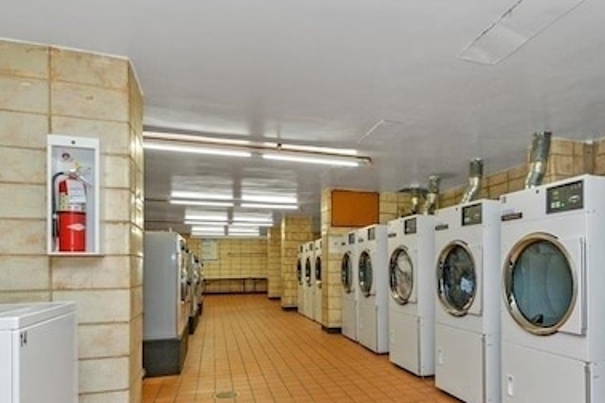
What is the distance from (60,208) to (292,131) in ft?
8.03

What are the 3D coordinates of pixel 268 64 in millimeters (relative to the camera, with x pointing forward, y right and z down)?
(3204, -222, -959)

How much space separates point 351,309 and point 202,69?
462 cm

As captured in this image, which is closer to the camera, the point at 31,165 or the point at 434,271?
the point at 31,165

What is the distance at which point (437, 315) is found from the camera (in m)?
3.99

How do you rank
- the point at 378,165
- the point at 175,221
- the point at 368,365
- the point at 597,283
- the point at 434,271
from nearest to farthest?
the point at 597,283 < the point at 434,271 < the point at 368,365 < the point at 378,165 < the point at 175,221

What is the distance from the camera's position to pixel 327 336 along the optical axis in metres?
7.11

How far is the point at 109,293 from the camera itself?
300cm

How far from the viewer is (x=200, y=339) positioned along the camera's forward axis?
23.5 feet

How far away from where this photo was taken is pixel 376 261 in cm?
572

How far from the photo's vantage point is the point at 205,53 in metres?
3.08

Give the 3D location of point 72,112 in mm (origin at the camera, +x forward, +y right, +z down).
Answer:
(3112, -1523, -569)

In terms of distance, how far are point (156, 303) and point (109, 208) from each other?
227 cm

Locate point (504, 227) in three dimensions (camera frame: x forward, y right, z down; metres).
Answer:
(3.06, 1.57, 0.21)

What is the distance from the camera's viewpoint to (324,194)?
7937 millimetres

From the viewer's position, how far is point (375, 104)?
3889 millimetres

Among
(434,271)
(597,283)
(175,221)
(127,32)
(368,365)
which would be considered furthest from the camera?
(175,221)

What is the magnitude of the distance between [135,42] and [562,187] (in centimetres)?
291

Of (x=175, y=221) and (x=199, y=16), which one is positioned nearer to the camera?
(x=199, y=16)

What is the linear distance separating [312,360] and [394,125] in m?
3.17

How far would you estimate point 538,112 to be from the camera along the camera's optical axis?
3900mm

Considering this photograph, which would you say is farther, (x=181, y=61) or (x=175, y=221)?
(x=175, y=221)

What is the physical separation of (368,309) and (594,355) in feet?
12.7
